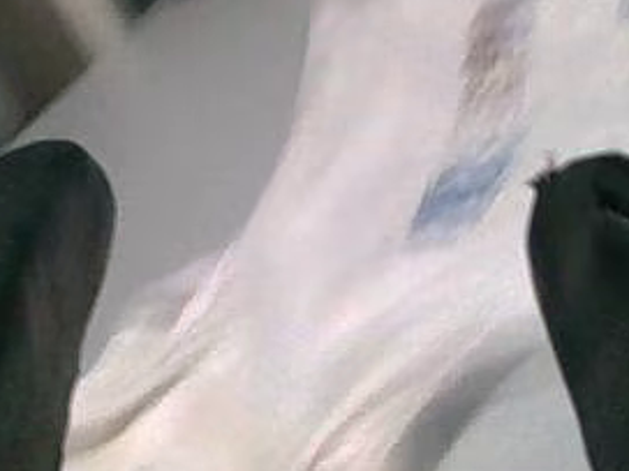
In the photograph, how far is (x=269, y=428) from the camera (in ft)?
0.995

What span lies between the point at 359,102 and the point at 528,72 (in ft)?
0.338

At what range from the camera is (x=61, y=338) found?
3.22 inches

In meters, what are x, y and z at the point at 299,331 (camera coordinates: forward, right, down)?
(0.342, -0.006, 0.034)

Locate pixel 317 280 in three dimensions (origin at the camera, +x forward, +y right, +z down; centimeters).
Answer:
(36.7, 0.0, 1.7)

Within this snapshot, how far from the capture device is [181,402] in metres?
0.342

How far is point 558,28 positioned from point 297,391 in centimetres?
25.1

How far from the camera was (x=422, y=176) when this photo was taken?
405 mm

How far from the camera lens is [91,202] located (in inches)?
3.81

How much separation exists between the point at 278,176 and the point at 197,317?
112 mm

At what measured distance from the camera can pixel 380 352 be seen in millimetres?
307

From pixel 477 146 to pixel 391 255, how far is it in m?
0.076

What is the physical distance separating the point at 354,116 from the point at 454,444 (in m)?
0.255

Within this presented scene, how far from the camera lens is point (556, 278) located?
10.1 cm

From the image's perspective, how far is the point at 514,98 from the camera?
0.425 metres

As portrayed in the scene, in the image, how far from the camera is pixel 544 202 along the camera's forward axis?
0.104m

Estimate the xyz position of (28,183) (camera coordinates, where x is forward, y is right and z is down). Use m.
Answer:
(0.085, -0.027, -0.005)
